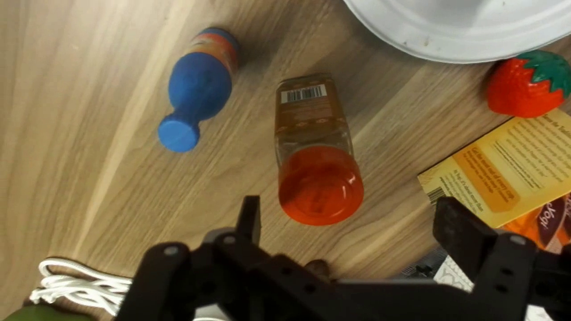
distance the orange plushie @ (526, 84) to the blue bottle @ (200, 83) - 197 millimeters
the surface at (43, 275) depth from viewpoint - 374 millimeters
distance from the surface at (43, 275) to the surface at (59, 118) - 224 millimeters
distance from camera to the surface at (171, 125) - 137 millimeters
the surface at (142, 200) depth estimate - 313 millimeters
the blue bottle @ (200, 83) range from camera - 160 millimeters
